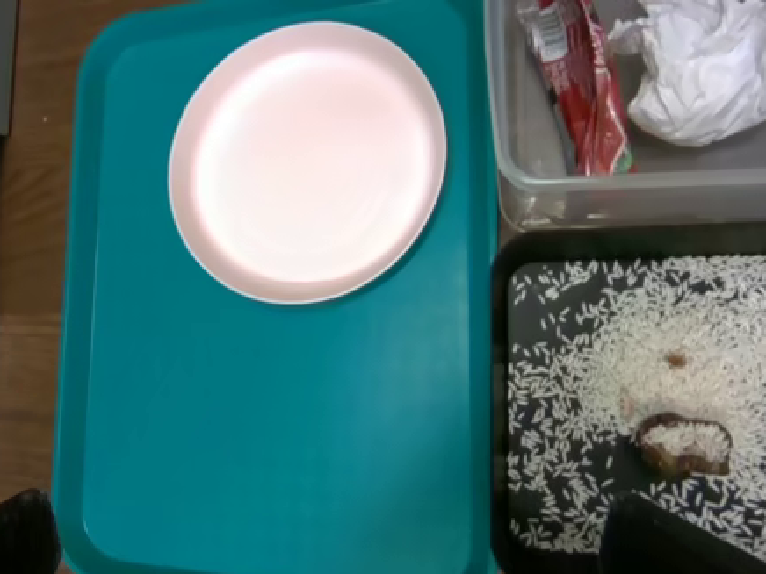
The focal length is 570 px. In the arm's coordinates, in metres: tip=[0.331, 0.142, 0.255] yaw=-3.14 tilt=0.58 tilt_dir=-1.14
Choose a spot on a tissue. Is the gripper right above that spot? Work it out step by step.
Tissue: pixel (715, 46)
Going straight down, the gripper lands at: (441, 412)
Gap right in the image ≈ 0.137 m
Gap up in the image ≈ 0.183 m
Image right, in the arm's axes = (cos(yaw), sin(yaw)) = (cos(-3.14), sin(-3.14)) = (-1.000, -0.002)
Image up, in the arm's axes = (-sin(yaw), cos(yaw)) = (0.002, -1.000)
Move = gap right · image right + gap up · image up = 0.137 · (-1.000, -0.002) + 0.183 · (0.002, -1.000) = (-0.137, -0.183) m
Target = tip + move = (0.331, 0.142) + (-0.137, -0.183) = (0.194, -0.041) m
Distance to move = √((-0.137)² + (-0.183)²) = 0.229 m
Lined up (within 0.02 m)? 0.229 ≥ 0.02, so no
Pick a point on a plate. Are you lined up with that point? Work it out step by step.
Plate: pixel (306, 164)
Going straight down, the gripper lands at: (441, 412)
Gap right in the image ≈ -0.086 m
Gap up in the image ≈ 0.161 m
Image right, in the arm's axes = (cos(yaw), sin(yaw)) = (cos(-3.14), sin(-3.14)) = (-1.000, -0.002)
Image up, in the arm's axes = (-sin(yaw), cos(yaw)) = (0.002, -1.000)
Move = gap right · image right + gap up · image up = -0.086 · (-1.000, -0.002) + 0.161 · (0.002, -1.000) = (0.086, -0.161) m
Target = tip + move = (0.331, 0.142) + (0.086, -0.161) = (0.417, -0.019) m
Distance to move = √(0.086² + (-0.161)²) = 0.183 m
Lined up (within 0.02 m)? 0.183 ≥ 0.02, so no
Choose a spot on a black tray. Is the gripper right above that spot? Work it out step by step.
Black tray: pixel (561, 573)
Going straight down, the gripper lands at: (441, 412)
Gap right in the image ≈ 0.066 m
Gap up in the image ≈ -0.086 m
Image right, in the arm's axes = (cos(yaw), sin(yaw)) = (cos(-3.14), sin(-3.14)) = (-1.000, -0.002)
Image up, in the arm's axes = (-sin(yaw), cos(yaw)) = (0.002, -1.000)
Move = gap right · image right + gap up · image up = 0.066 · (-1.000, -0.002) + (-0.086) · (0.002, -1.000) = (-0.066, 0.086) m
Target = tip + move = (0.331, 0.142) + (-0.066, 0.086) = (0.265, 0.228) m
Distance to move = √((-0.066)² + 0.086²) = 0.108 m
Lined up (within 0.02 m)? 0.108 ≥ 0.02, so no
